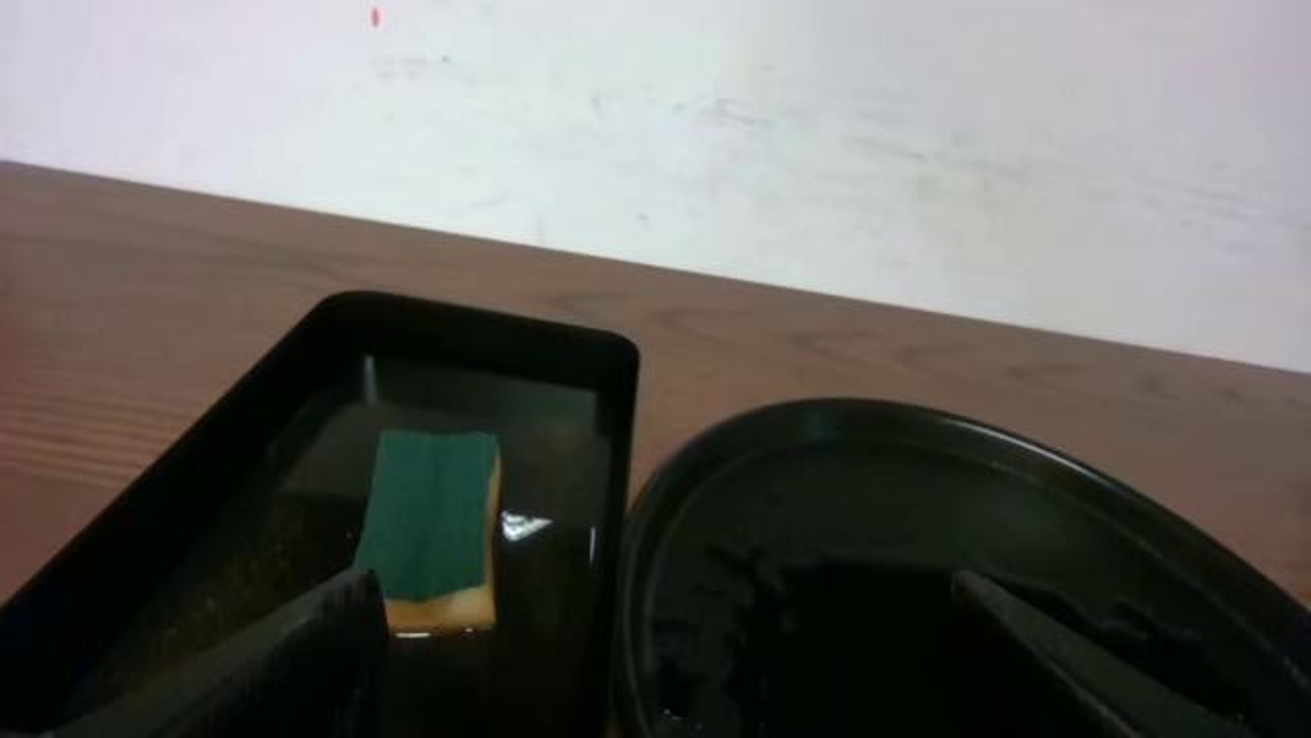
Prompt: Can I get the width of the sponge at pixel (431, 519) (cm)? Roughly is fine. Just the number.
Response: 5

